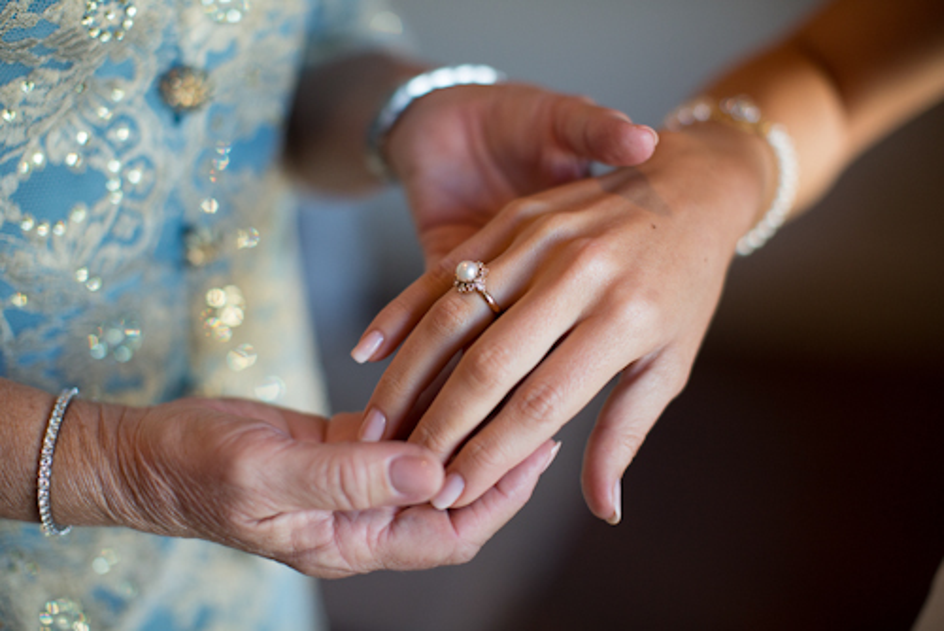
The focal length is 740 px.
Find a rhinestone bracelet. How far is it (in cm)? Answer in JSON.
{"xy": [776, 142], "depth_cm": 27.7}
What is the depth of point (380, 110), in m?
0.282
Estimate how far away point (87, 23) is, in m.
0.191
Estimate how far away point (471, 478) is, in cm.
18.5
